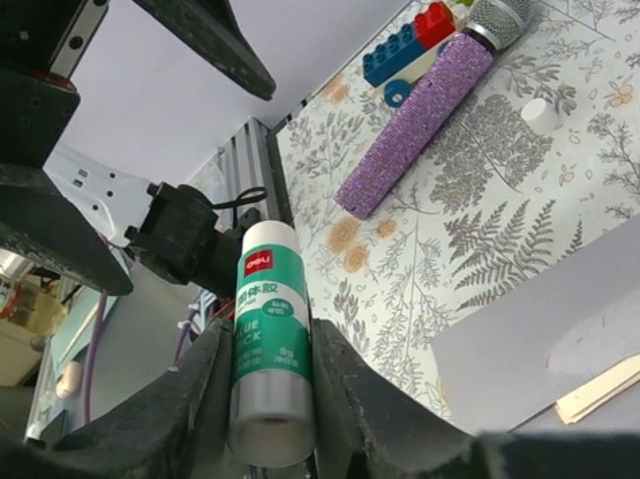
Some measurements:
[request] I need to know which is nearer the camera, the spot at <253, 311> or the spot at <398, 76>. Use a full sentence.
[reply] Measured from the camera, the closer of the spot at <253, 311> and the spot at <398, 76> is the spot at <253, 311>.
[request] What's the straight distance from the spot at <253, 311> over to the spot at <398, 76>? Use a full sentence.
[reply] The direct distance between the spot at <253, 311> and the spot at <398, 76> works out to 19.4 inches.
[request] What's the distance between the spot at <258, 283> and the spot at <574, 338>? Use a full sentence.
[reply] The 3D distance between the spot at <258, 283> and the spot at <574, 338> comes to 10.6 inches.
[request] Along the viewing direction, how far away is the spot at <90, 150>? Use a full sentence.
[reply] In this image, the depth of the spot at <90, 150> is roughly 33.8 inches.
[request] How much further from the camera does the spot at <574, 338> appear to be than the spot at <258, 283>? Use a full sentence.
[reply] The spot at <574, 338> sits deeper in the scene than the spot at <258, 283>, by 8.1 inches.
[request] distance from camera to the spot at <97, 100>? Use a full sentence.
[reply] Seen from the camera, the spot at <97, 100> lies at a depth of 31.8 inches.
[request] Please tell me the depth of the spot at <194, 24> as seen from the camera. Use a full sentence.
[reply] The spot at <194, 24> appears at a camera distance of 6.8 inches.
